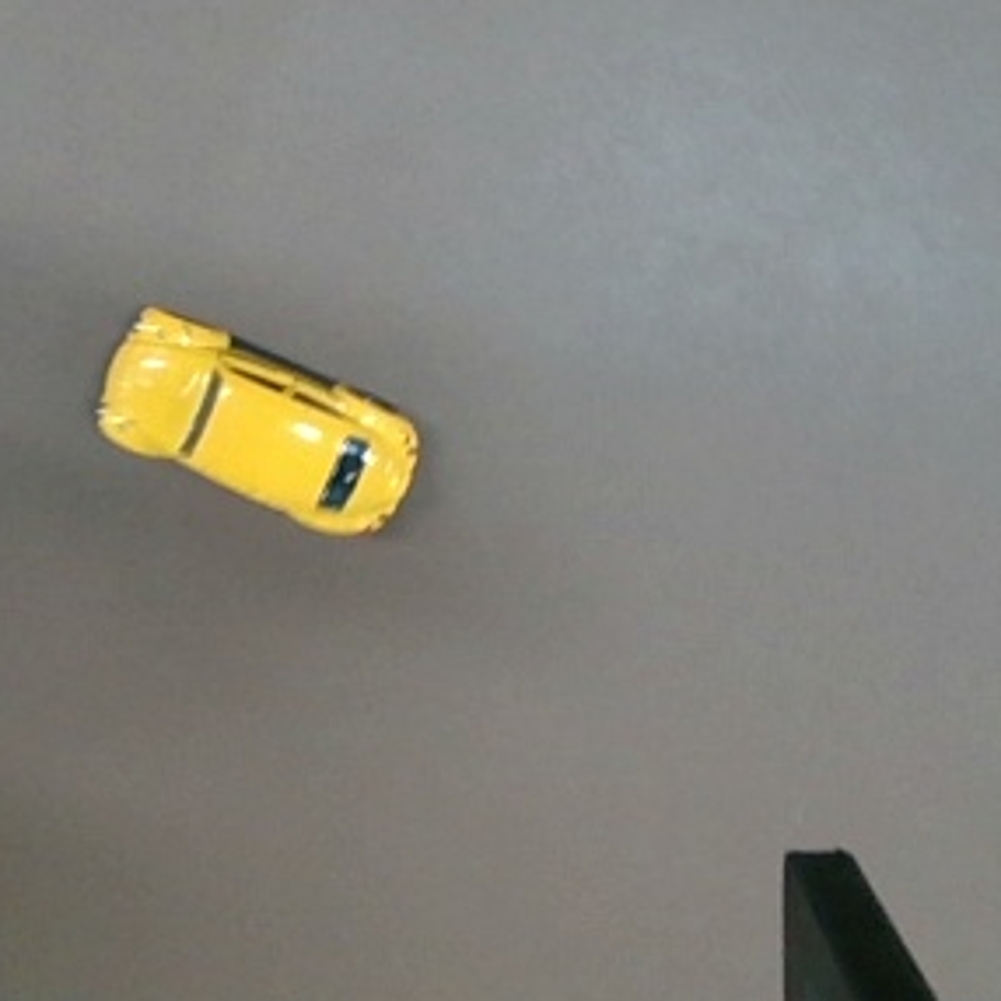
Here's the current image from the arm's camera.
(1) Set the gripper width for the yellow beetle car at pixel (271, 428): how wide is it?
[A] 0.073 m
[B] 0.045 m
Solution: B
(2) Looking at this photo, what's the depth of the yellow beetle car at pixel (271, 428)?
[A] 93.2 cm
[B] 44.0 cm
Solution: B
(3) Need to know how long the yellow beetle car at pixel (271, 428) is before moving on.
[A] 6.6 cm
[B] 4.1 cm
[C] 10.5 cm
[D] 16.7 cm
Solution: C
